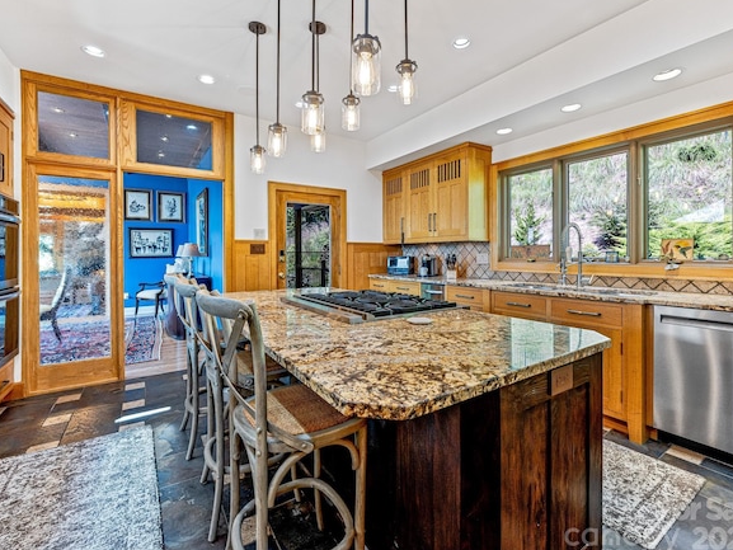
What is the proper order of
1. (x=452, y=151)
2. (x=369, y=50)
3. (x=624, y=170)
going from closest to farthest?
1. (x=369, y=50)
2. (x=624, y=170)
3. (x=452, y=151)

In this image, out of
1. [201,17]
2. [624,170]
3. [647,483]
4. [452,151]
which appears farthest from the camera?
[452,151]

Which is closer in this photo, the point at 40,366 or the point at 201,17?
the point at 201,17

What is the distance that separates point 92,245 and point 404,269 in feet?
11.2

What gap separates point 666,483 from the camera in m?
1.88

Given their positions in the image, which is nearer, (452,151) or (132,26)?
(132,26)

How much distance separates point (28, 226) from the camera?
10.8 ft

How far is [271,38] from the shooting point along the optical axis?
2.67 m

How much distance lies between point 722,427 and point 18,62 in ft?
18.5

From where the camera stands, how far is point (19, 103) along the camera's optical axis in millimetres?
3201

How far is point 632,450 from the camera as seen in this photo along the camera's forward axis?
2225 millimetres

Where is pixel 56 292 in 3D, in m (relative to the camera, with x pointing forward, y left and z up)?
(3.46, 2.81, -0.15)

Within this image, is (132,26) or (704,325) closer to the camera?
(704,325)

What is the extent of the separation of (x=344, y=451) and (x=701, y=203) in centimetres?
307

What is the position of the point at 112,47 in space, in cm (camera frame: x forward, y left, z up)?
(281, 191, 172)

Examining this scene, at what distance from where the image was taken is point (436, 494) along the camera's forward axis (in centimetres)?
109

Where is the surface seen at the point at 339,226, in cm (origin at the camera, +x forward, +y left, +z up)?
(500, 35, 67)

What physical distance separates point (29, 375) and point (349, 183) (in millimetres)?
3836

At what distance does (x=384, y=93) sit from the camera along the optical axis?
3.54 metres

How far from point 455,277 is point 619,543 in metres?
3.06

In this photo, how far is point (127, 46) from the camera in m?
2.78

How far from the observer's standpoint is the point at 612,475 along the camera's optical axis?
77.7 inches

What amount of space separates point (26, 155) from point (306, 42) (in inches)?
103
